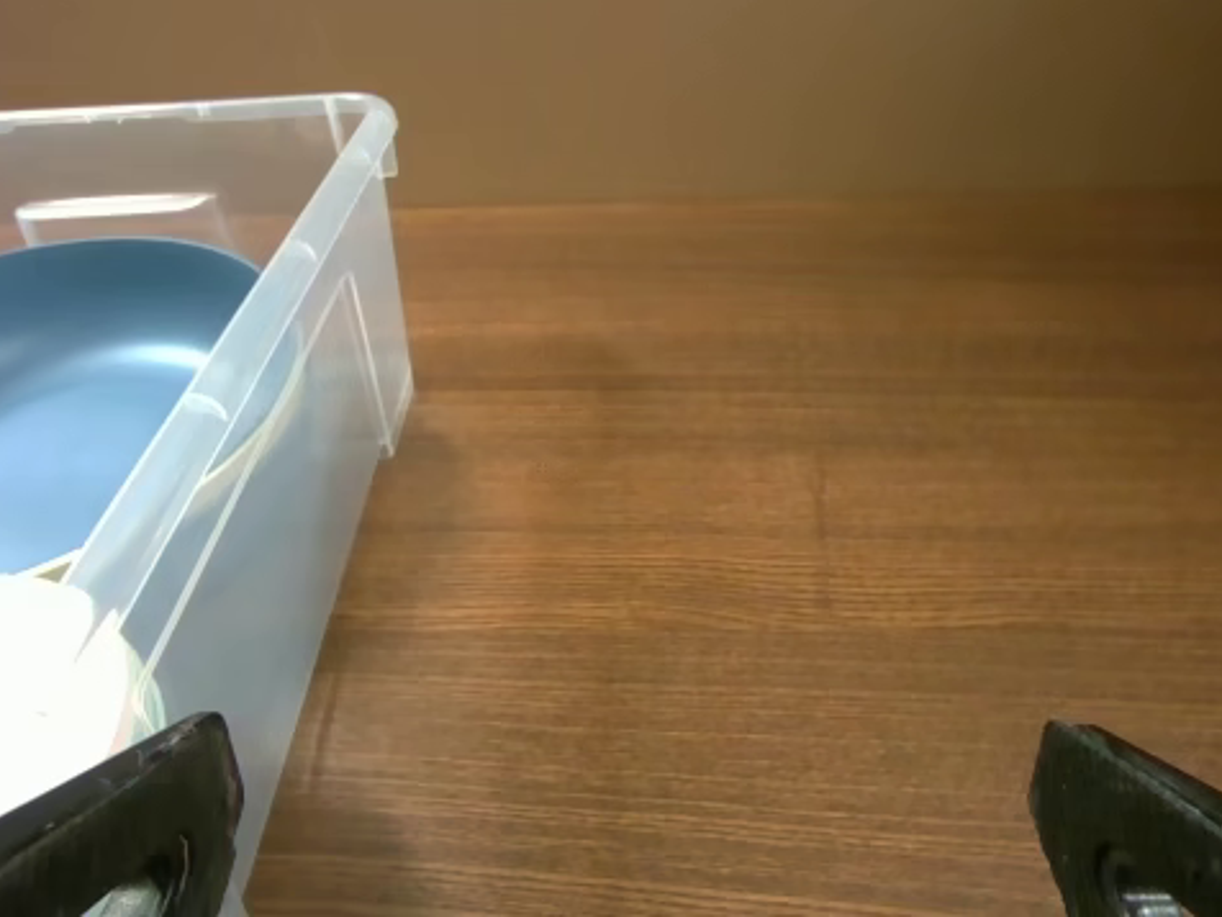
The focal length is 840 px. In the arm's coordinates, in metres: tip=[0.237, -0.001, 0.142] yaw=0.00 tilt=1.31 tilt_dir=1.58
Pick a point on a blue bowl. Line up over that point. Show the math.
Blue bowl: at (24, 360)
Where the gripper would land: below the image
Error right in the image ~ -0.286 m
Error up in the image ~ 0.255 m
Image right, in the arm's axes = (cos(yaw), sin(yaw)) = (cos(0.00), sin(0.00)) = (1.000, 0.000)
Image up, in the arm's axes = (-sin(yaw), cos(yaw)) = (0.000, 1.000)
Move = error right * image right + error up * image up = -0.286 * (1.000, 0.000) + 0.255 * (0.000, 1.000) = (-0.286, 0.255) m
Target = tip + move = (0.237, -0.001) + (-0.286, 0.255) = (-0.049, 0.254) m
Length of the move = sqrt((-0.286)**2 + 0.255**2) = 0.383 m
Lined up before the move (within 0.02 m)? 0.383 >= 0.02, so no
